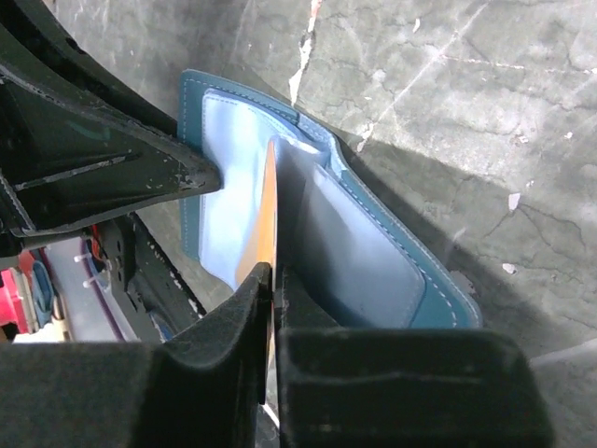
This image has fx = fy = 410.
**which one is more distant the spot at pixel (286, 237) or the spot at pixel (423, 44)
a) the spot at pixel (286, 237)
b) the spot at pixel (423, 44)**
a) the spot at pixel (286, 237)

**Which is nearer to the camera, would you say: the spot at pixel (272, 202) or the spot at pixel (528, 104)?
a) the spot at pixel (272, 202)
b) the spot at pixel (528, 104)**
b) the spot at pixel (528, 104)

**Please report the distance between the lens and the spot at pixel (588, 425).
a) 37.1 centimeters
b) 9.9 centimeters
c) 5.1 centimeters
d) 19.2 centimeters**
b) 9.9 centimeters

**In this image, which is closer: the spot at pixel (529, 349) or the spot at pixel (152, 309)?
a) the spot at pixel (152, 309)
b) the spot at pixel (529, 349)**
b) the spot at pixel (529, 349)

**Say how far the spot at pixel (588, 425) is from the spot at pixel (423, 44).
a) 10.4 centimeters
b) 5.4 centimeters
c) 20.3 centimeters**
a) 10.4 centimeters

